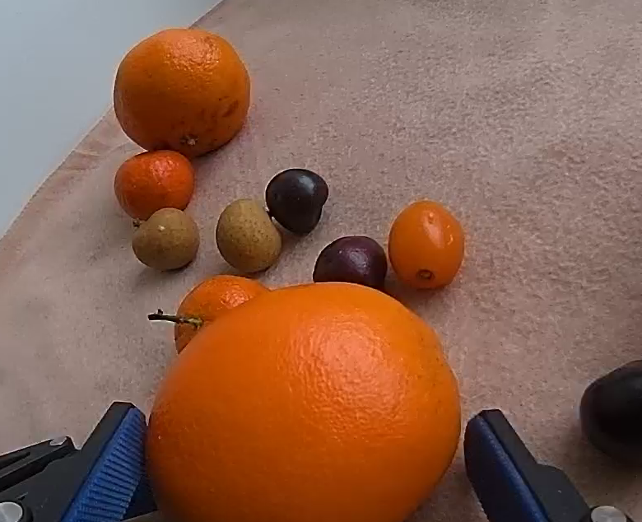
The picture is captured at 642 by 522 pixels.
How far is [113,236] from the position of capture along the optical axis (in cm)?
26.3

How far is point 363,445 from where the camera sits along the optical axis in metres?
0.09

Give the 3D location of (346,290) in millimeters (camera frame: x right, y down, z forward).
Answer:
(6, 6, 113)

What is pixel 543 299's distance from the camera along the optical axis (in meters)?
0.14

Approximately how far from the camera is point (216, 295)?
0.16 meters

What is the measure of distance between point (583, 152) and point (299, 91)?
0.506ft

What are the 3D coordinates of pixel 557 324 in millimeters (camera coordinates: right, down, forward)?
(67, 17, 132)

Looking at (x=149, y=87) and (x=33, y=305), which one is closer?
(x=149, y=87)

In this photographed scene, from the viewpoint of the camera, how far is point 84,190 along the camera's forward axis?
312 mm

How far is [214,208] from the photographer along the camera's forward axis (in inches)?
9.26

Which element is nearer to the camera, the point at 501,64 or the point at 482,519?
the point at 482,519

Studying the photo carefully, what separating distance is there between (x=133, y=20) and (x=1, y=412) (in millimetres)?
297

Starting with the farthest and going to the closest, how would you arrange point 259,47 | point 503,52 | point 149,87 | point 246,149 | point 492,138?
1. point 259,47
2. point 246,149
3. point 149,87
4. point 503,52
5. point 492,138

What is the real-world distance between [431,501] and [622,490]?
0.05 m

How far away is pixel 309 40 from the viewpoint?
0.29 meters

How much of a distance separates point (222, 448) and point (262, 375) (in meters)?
0.02

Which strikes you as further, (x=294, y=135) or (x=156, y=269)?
(x=294, y=135)

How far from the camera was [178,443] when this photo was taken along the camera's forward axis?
0.318ft

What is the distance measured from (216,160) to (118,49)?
17.2 centimetres

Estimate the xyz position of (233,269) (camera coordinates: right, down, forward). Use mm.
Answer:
(-36, 3, 205)

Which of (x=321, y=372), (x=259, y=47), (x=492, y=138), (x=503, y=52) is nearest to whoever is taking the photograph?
(x=321, y=372)

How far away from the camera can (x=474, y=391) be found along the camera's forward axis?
13.2 cm
